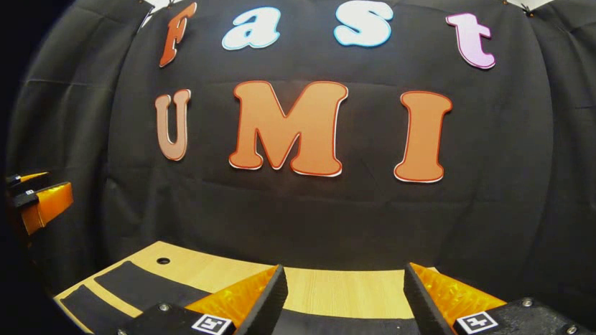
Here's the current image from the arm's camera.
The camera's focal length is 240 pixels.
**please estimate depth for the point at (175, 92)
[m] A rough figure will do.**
The point at (175, 92) sits about 0.76 metres away.

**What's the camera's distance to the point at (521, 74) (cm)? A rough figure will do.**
Approximately 49 centimetres.

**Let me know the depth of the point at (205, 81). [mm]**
Depth: 725 millimetres.

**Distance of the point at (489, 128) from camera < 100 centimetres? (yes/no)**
Yes

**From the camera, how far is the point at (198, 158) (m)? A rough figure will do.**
The depth is 0.75 metres.

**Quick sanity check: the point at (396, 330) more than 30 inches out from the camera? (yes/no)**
No

